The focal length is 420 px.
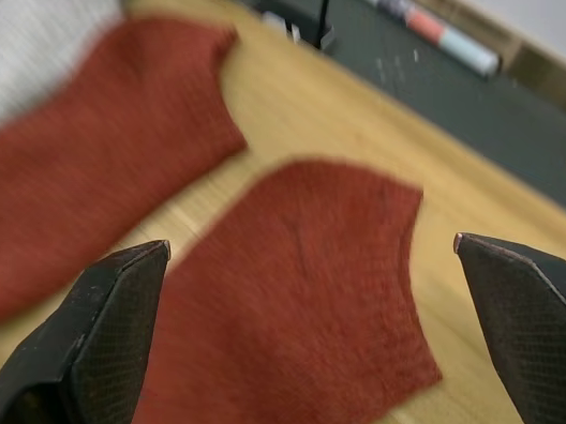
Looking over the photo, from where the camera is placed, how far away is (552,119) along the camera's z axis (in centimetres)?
93.3

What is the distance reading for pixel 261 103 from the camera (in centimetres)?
17.7

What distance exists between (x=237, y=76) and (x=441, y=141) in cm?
9.0

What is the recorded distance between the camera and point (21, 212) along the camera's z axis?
160 millimetres

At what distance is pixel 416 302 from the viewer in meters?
0.141

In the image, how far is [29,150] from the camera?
0.550ft

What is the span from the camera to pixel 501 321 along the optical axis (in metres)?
0.085

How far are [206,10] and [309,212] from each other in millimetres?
113

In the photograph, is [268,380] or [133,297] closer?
[133,297]

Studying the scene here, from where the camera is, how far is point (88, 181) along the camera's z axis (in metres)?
0.165

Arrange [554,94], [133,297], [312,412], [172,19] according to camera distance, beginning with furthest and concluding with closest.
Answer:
[554,94] → [172,19] → [312,412] → [133,297]

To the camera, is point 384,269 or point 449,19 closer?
point 384,269

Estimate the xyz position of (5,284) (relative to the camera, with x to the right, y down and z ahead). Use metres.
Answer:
(-0.100, 0.026, 0.148)

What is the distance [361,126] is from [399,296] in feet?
0.232

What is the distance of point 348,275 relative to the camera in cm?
14.4

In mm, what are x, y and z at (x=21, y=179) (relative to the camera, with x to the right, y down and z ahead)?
(-105, -13, 165)

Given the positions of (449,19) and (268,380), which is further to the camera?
(449,19)

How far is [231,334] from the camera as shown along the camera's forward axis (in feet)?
0.470

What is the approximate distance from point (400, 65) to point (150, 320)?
102.8 centimetres

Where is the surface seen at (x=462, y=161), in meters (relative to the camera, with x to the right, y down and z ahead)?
(0.070, -0.020, 0.163)

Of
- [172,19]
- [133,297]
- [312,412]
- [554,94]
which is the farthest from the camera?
[554,94]

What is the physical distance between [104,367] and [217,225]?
0.315 ft

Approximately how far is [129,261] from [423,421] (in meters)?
0.103
